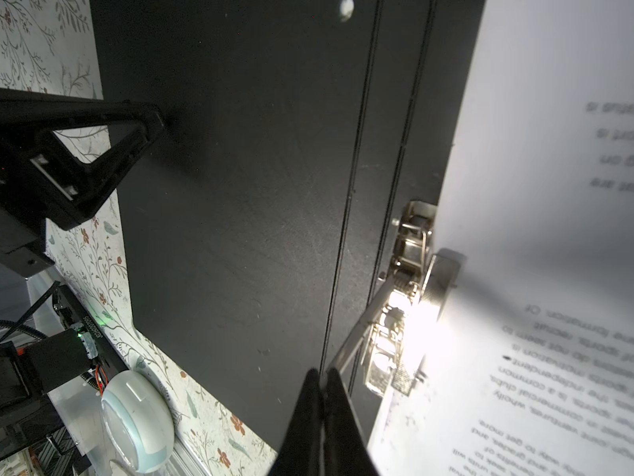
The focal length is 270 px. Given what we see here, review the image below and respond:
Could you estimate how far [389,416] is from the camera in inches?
5.56

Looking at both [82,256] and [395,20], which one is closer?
[395,20]

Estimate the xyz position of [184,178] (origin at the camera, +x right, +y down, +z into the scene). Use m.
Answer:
(-0.095, -0.040, 0.194)

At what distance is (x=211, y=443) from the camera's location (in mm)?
276

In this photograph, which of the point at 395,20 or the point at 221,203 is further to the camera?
the point at 221,203

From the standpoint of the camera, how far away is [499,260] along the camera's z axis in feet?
0.32

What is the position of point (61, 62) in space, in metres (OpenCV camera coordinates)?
(-0.243, -0.157, 0.258)

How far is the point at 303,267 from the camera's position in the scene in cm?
15.3

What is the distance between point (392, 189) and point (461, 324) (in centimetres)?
6.0

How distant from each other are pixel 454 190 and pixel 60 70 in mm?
369

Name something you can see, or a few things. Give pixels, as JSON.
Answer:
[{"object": "clip lever", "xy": [362, 326]}]

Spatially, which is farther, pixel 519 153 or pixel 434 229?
pixel 434 229

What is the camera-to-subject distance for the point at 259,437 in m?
0.22

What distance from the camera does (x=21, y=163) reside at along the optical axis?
140mm

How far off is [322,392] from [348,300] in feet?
0.20

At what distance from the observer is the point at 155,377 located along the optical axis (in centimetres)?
31.6

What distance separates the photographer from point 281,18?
12.4 centimetres

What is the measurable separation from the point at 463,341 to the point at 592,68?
0.10m
